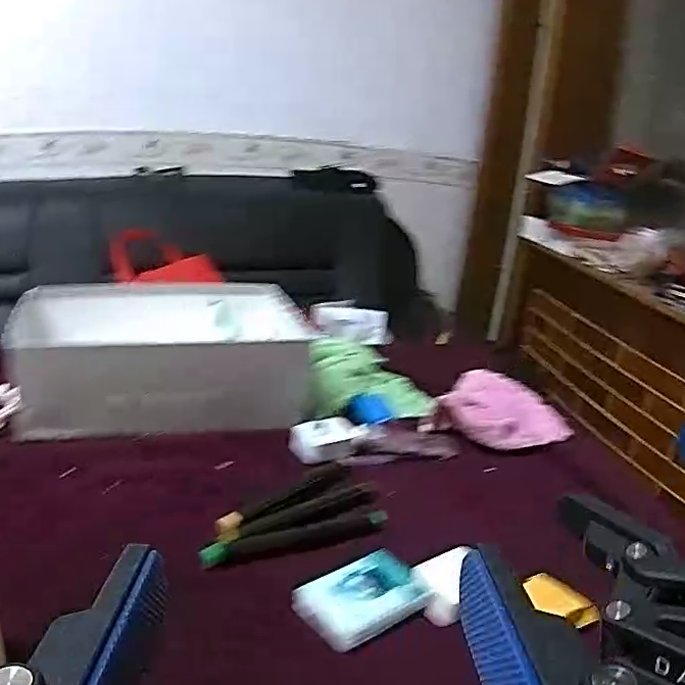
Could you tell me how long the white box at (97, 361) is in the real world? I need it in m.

Maybe 0.274 meters.

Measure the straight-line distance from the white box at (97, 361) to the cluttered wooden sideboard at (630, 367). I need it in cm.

Estimated: 100.8 centimeters.

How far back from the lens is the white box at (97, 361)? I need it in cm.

About 52.6 centimeters.

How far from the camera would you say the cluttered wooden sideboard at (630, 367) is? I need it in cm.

About 111.3 centimeters from the camera.

